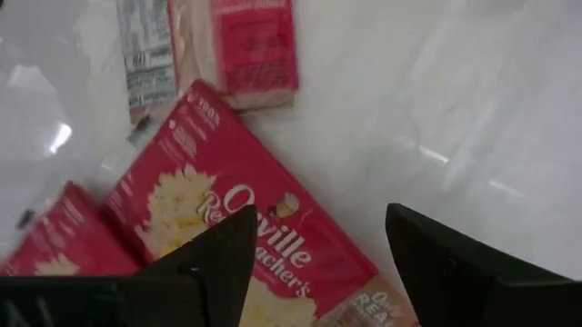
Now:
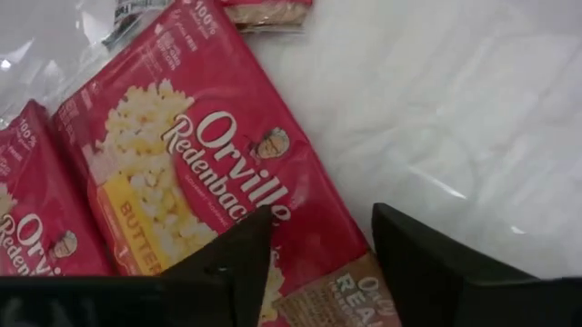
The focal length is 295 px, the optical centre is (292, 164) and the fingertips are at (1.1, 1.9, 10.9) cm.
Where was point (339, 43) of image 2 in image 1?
[324, 119]
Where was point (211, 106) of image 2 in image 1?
[230, 182]
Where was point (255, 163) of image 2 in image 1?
[275, 221]
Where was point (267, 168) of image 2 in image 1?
[286, 224]
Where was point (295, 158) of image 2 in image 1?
[306, 213]
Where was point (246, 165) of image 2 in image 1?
[269, 224]
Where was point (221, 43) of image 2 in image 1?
[226, 130]
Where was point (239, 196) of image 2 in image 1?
[268, 248]
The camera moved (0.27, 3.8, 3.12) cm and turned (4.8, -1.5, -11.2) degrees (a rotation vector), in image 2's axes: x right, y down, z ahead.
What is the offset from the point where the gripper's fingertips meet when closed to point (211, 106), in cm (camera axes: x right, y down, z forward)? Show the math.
Match in image 1: (230, 182)
Lens distortion: small
With the camera's turn undone = (230, 182) rotated by (-4.8, 1.5, 11.2) degrees = (233, 195)
Shift in y = 195 - 106 = 89 px
Pixels from centre = 195 - 164 = 31 px
Depth = (focal length · move down - pixels from centre · move ahead) / shift = (295 · 3.8 - 31 · 3.12) / 89 = (1121 - 96.72) / 89 = 1024.28 / 89 = 11.5 cm
Right of the camera = (x - centre x) · depth / focal length = (211 - 292) · 11.5 / 295 = -3.2 cm
Down from the camera = (y - centre y) · depth / focal length = (106 - 164) · 11.5 / 295 = -2.3 cm
From the fingertips = (right, down, depth) - fingertips = (-3.2, -2.3, 11.5) - (1.1, 1.9, 10.9) = (-4.3, -4.2, 0.6) cm
Between the fingers? no
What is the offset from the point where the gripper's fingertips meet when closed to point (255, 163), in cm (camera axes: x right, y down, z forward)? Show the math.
Match in image 1: (275, 221)
Lens distortion: small
With the camera's turn undone = (275, 221) rotated by (-4.8, 1.5, 11.2) degrees = (269, 243)
Shift in y = 243 - 163 = 80 px
Pixels from centre = 243 - 164 = 79 px
Depth = (focal length · move down - pixels from centre · move ahead) / shift = (295 · 3.8 - 79 · 3.12) / 80 = (1121 - 246.48) / 80 = 874.52 / 80 = 10.9 cm
Right of the camera = (x - centre x) · depth / focal length = (255 - 292) · 10.9 / 295 = -1.4 cm
Down from the camera = (y - centre y) · depth / focal length = (163 - 164) · 10.9 / 295 = 0.0 cm
From the fingertips = (right, down, depth) - fingertips = (-1.4, 0.0, 10.9) - (1.1, 1.9, 10.9) = (-2.5, -1.9, 0.0) cm
Between the fingers? maybe
